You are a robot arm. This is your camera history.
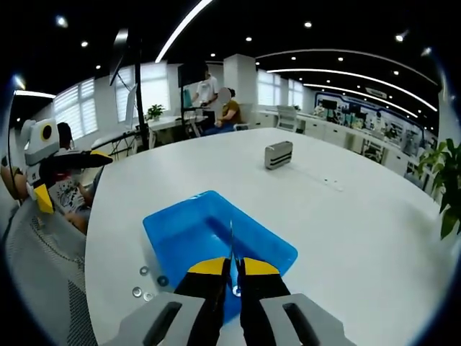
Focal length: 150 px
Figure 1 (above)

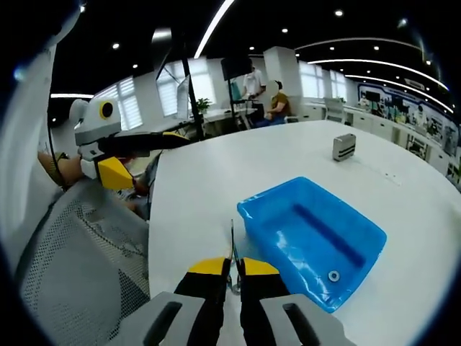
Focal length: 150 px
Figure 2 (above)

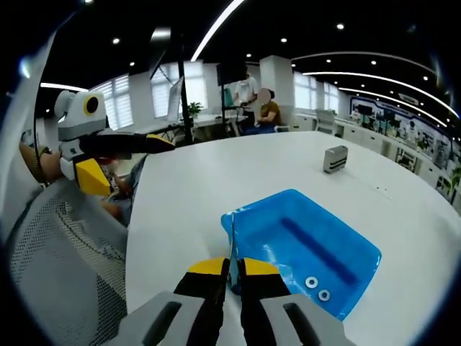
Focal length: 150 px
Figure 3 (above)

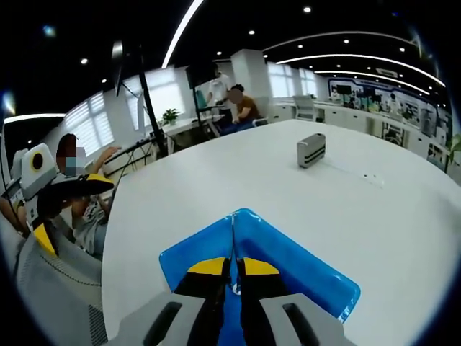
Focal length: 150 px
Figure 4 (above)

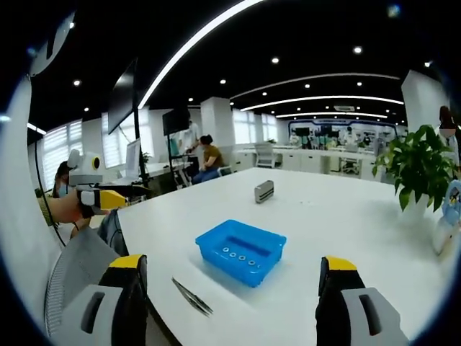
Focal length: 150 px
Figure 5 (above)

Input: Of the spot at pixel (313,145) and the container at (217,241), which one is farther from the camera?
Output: The spot at pixel (313,145), it's more distant.
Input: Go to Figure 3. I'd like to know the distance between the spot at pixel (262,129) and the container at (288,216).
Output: Approximately 196.7 centimetres.
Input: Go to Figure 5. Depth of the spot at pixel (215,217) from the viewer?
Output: Close to 52.2 centimetres.
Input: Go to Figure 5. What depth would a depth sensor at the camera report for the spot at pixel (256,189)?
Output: Its depth is about 60.0 centimetres.
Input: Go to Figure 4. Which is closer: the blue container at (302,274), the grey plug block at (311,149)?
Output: The nearer one is the blue container.
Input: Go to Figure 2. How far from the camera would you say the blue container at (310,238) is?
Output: The depth is 18.3 centimetres.
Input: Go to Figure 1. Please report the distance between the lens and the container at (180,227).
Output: About 22.4 centimetres.
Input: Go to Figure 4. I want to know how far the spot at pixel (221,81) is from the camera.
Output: The depth is 195.4 centimetres.
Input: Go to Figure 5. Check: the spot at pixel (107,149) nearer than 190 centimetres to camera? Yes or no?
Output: no
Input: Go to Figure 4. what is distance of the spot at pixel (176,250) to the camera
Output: Roughly 14.9 centimetres.
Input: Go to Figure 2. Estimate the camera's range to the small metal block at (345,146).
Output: Looks like 34.2 centimetres.
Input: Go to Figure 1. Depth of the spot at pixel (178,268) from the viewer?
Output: Close to 17.1 centimetres.
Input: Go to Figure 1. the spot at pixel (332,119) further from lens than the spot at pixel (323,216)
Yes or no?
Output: yes
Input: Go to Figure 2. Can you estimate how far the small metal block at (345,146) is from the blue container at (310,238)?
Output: 32.6 centimetres or so.
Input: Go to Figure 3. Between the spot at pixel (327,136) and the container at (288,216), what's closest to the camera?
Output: Going with the container at (288,216).
